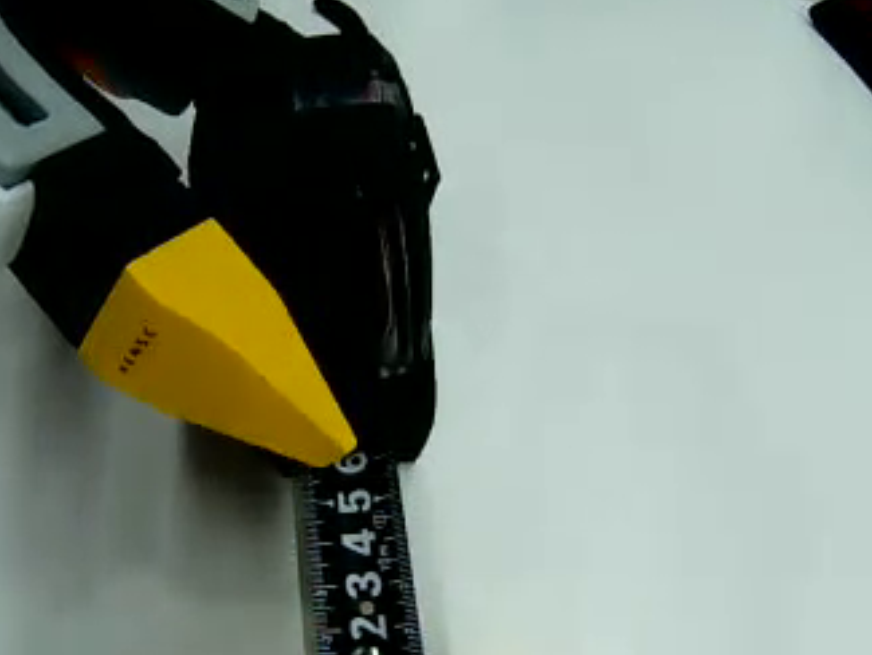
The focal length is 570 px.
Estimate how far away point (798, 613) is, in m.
0.123
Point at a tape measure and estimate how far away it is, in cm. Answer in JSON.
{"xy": [358, 573], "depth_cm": 11.6}
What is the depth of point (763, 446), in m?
0.145
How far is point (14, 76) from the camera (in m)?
0.075
